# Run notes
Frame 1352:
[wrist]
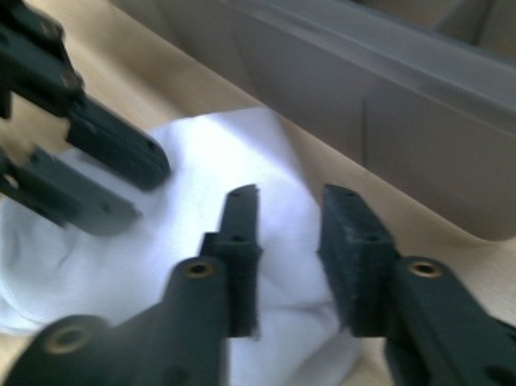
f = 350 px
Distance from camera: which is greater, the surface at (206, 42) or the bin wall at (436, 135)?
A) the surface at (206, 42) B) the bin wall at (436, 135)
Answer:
A) the surface at (206, 42)
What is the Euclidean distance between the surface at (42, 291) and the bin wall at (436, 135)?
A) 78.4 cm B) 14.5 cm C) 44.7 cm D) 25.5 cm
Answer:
B) 14.5 cm
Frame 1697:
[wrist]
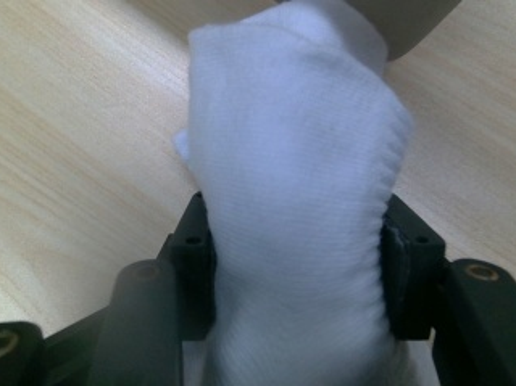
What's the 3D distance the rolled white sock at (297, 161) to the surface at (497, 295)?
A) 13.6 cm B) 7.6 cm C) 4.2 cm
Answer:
C) 4.2 cm
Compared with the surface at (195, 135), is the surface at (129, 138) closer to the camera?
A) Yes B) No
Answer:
B) No
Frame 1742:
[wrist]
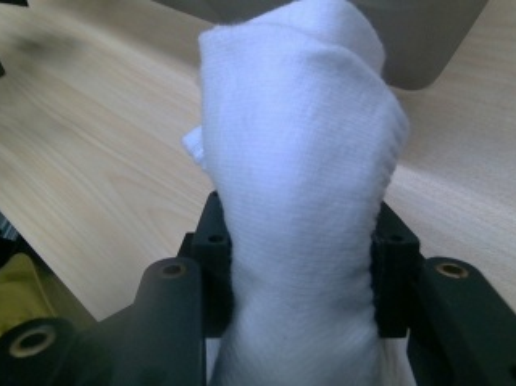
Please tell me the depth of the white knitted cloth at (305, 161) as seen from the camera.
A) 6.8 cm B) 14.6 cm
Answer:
A) 6.8 cm
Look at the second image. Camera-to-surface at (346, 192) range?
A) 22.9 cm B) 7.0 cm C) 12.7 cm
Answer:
B) 7.0 cm
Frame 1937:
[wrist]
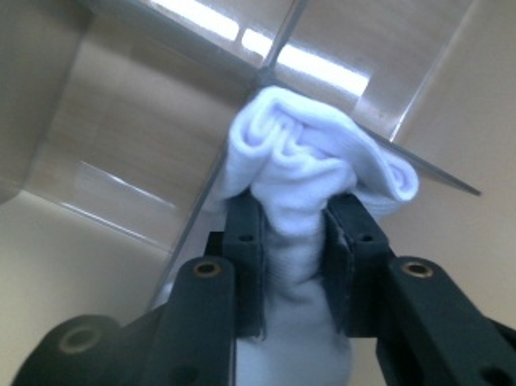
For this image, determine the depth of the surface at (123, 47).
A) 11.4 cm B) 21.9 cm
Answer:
A) 11.4 cm
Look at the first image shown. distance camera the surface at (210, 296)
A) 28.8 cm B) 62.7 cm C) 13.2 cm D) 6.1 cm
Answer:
D) 6.1 cm
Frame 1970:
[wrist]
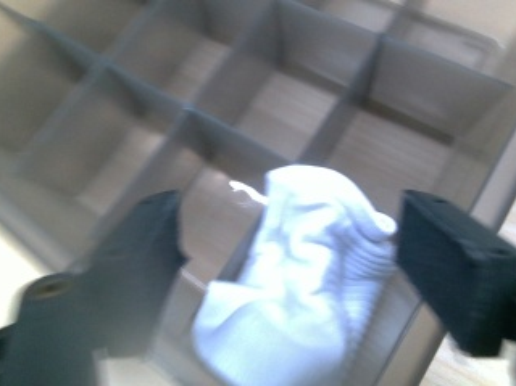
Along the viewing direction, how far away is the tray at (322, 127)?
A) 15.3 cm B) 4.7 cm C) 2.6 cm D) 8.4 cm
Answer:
A) 15.3 cm
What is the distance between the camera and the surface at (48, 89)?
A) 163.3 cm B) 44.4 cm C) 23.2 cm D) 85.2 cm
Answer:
C) 23.2 cm
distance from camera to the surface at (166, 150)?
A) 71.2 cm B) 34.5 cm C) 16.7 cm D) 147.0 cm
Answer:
C) 16.7 cm
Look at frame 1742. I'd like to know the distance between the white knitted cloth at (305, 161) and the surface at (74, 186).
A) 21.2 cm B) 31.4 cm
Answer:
A) 21.2 cm
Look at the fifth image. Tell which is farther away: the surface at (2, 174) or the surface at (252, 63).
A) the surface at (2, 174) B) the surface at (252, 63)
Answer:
B) the surface at (252, 63)
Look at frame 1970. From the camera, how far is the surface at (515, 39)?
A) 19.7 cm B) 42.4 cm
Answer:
A) 19.7 cm
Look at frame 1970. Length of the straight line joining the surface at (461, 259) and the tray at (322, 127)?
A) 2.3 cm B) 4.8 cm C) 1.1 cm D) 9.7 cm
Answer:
D) 9.7 cm
